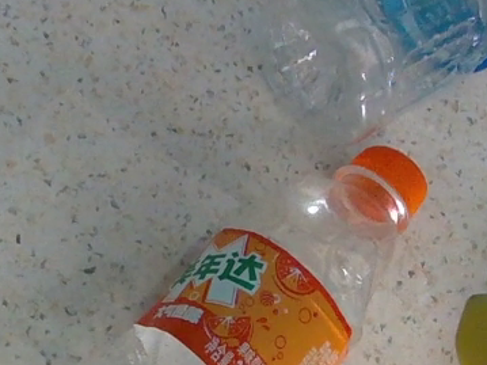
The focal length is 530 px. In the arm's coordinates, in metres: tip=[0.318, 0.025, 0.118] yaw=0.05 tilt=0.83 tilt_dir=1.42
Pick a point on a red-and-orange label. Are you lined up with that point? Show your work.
Red-and-orange label: pixel (251, 312)
Going straight down, the gripper lands at: (152, 314)
Error right in the picture ≈ 0.026 m
Error up in the picture ≈ 0.002 m
Picture right, in the arm's axes = (cos(yaw), sin(yaw)) = (cos(0.05), sin(0.05)) = (0.999, 0.050)
Picture up, in the arm's axes = (-sin(yaw), cos(yaw)) = (-0.050, 0.999)
Move = error right × picture right + error up × picture up = 0.026 × (0.999, 0.050) + 0.002 × (-0.050, 0.999) = (0.026, 0.003) m
New position = tip + move = (0.318, 0.025) + (0.026, 0.003) = (0.344, 0.028) m
Distance to move = √(0.026² + 0.003²) = 0.026 m
Lined up (within 0.02 m)? 0.026 ≥ 0.02, so no
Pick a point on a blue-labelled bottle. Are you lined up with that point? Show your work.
Blue-labelled bottle: pixel (360, 44)
Going straight down, the gripper lands at: (152, 314)
Error right in the picture ≈ 0.062 m
Error up in the picture ≈ 0.083 m
Picture right, in the arm's axes = (cos(yaw), sin(yaw)) = (cos(0.05), sin(0.05)) = (0.999, 0.050)
Picture up, in the arm's axes = (-sin(yaw), cos(yaw)) = (-0.050, 0.999)
Move = error right × picture right + error up × picture up = 0.062 × (0.999, 0.050) + 0.083 × (-0.050, 0.999) = (0.058, 0.086) m
New position = tip + move = (0.318, 0.025) + (0.058, 0.086) = (0.376, 0.111) m
Distance to move = √(0.058² + 0.086²) = 0.104 m
Lined up (within 0.02 m)? 0.104 ≥ 0.02, so no
